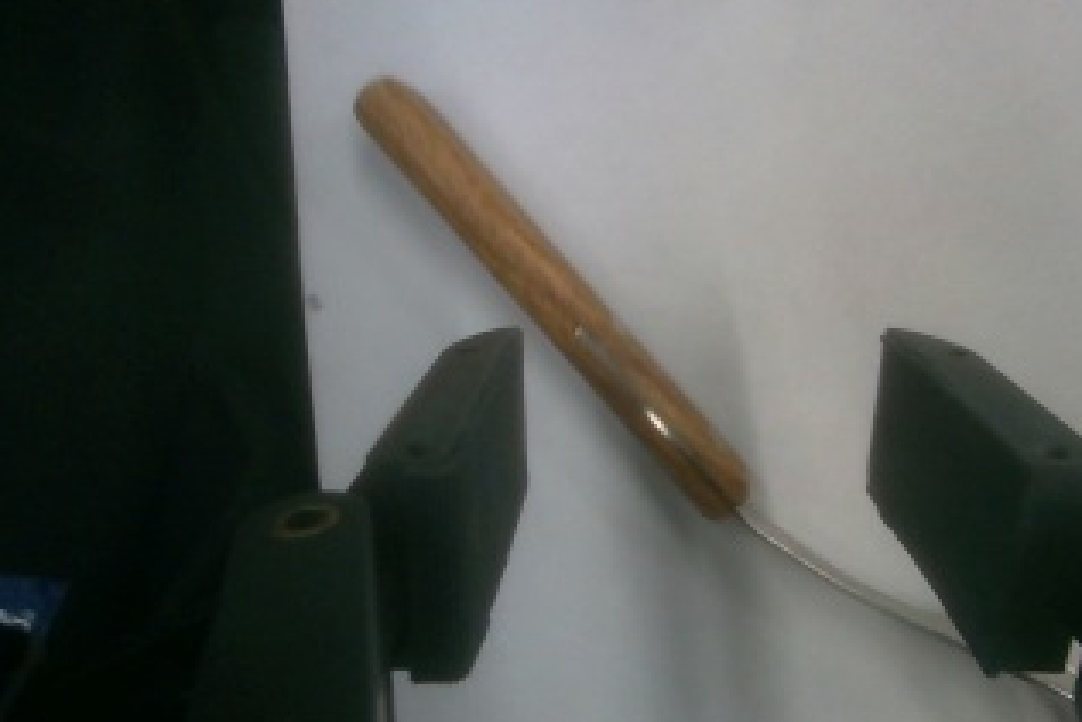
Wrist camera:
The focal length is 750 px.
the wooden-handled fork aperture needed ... 1.1 cm.
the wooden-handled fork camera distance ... 13.5 cm.
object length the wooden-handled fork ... 10.1 cm.
